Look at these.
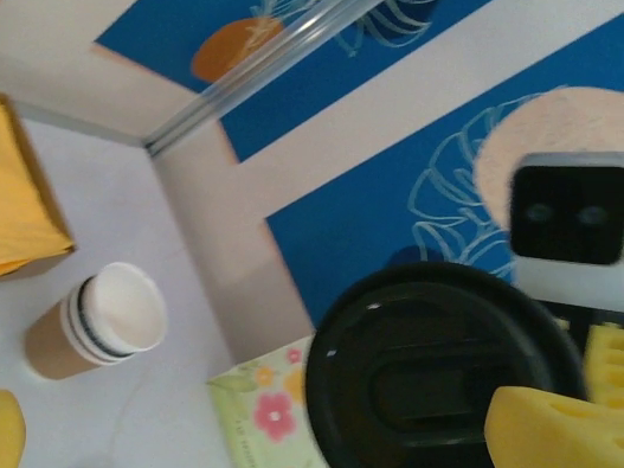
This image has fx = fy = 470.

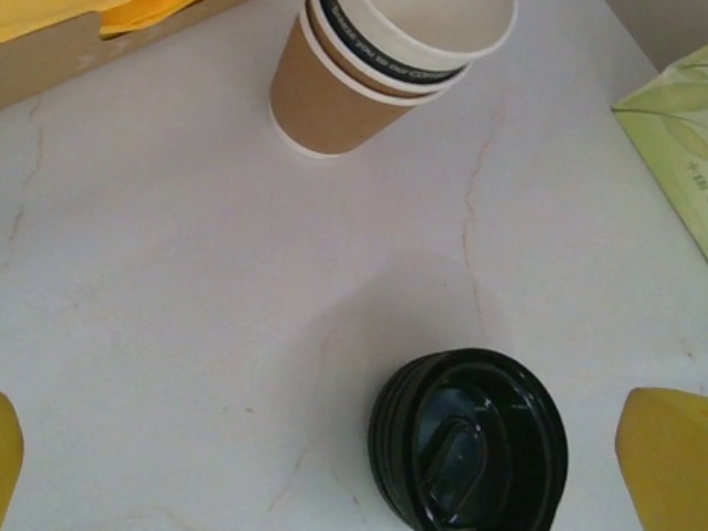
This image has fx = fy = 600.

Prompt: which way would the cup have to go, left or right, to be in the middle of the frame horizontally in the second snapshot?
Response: Left

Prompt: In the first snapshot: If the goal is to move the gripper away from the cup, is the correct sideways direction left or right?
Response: Right

